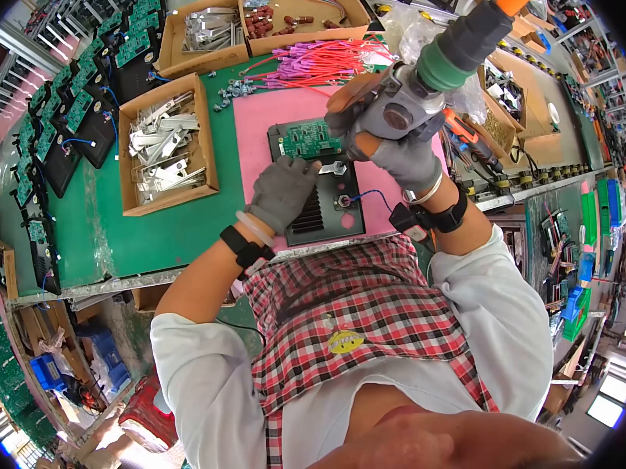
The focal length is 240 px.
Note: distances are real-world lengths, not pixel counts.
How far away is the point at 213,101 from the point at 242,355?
43.3 cm

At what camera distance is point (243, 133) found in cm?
37.4

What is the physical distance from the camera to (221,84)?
0.37 metres

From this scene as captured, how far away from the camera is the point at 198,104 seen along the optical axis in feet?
1.02

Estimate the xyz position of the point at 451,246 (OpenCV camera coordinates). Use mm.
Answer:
(189, 17, 289)

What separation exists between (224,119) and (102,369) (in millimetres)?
1387

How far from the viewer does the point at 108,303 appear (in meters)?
0.96

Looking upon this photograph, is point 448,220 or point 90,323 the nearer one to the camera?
point 448,220

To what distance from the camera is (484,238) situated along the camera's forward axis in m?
0.26

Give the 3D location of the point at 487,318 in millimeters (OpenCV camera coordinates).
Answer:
(164, 79, 170)

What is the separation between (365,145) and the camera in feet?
0.58

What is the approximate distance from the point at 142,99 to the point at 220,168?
0.21 metres

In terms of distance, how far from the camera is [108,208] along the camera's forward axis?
0.35 m

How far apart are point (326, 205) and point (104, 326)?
59.18 inches

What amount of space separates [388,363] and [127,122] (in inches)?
22.57

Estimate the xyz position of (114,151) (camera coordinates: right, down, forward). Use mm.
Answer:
(-396, -165, 337)

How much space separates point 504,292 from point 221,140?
0.46 metres

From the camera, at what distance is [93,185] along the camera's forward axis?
344 millimetres

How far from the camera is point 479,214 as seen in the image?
0.839ft
